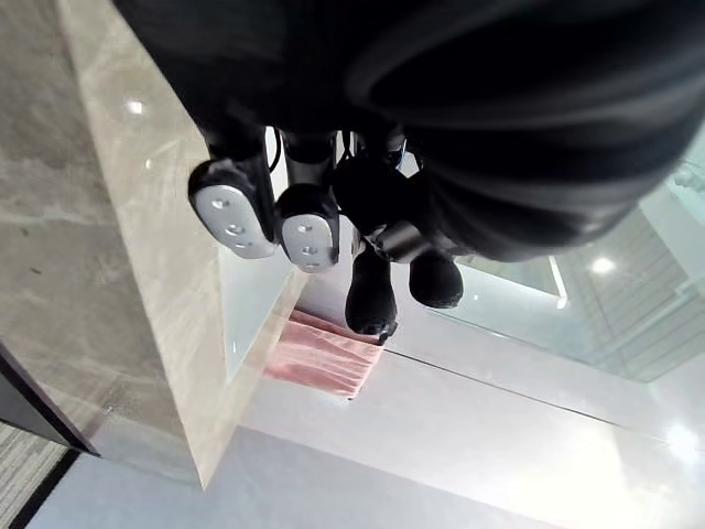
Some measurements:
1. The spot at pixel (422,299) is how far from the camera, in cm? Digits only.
11.5
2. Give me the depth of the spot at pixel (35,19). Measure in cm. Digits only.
9.9
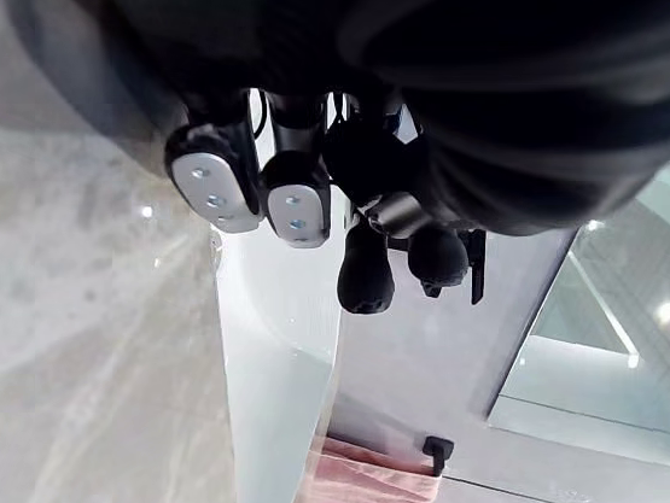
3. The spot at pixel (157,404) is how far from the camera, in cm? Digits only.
10.7
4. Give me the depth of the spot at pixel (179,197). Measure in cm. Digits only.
10.0
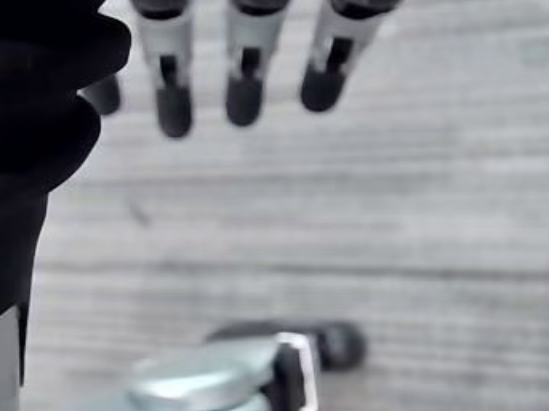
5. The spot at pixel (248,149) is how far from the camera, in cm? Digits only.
59.1
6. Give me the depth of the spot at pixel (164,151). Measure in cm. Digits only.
61.0
